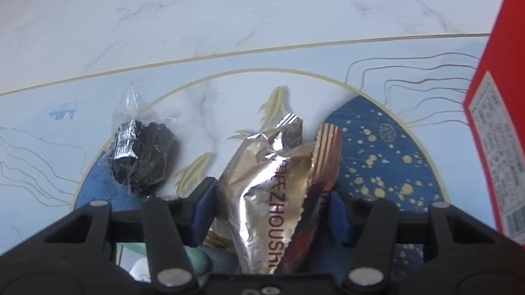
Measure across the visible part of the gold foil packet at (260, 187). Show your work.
Physical span ≈ 4.0 cm
Edge pixels: (223, 173), (320, 211)
Apparent span = √((320 - 223)² + (211 - 173)²) = 104 px
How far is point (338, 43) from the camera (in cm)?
25.2
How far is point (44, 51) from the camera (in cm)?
32.2
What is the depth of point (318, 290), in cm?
5.4
